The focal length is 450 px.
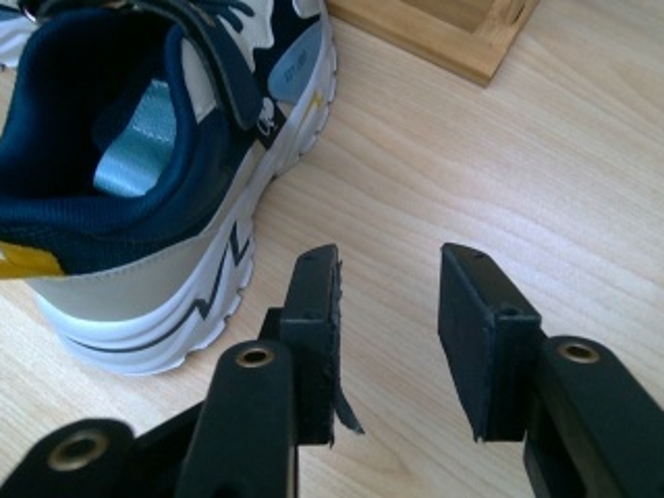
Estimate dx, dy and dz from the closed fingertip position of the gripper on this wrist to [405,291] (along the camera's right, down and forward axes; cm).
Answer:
(2.0, 1.4, 9.9)

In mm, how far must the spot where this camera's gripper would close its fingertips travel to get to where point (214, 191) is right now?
81

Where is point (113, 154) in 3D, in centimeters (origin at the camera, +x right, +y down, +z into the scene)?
(-7.9, -3.4, 16.7)

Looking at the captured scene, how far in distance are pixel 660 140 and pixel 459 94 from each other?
0.351 ft

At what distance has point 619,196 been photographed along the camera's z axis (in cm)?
21.8

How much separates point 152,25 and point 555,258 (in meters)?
0.201

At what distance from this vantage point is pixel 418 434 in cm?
19.2

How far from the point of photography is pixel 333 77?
242mm

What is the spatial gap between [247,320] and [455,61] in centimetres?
17.2

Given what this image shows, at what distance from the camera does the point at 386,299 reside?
210mm

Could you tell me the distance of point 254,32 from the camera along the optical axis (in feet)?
0.628

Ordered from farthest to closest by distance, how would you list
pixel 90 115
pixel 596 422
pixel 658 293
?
pixel 658 293 → pixel 90 115 → pixel 596 422

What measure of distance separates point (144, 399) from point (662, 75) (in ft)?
1.025

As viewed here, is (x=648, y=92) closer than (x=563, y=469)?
No

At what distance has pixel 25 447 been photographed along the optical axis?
20.2 cm

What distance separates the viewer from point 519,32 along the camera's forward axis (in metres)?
0.250

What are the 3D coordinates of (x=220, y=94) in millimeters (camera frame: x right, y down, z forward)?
(-38, -53, 157)

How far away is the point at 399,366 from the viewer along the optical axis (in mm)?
201

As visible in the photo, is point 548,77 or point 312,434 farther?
point 548,77

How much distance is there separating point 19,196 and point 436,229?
165 millimetres

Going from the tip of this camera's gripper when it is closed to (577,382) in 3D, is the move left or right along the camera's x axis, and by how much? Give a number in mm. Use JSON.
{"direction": "right", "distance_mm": 20}

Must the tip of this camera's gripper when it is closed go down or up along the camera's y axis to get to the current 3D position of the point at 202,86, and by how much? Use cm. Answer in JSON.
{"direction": "up", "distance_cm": 6.0}

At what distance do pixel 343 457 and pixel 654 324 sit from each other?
0.502ft

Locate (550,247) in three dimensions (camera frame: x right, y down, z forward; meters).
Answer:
(0.106, 0.000, 0.212)

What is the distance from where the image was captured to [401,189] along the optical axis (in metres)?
0.227

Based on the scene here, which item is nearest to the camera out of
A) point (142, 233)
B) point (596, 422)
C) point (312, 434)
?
point (596, 422)

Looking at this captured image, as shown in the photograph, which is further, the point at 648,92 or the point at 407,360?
the point at 648,92
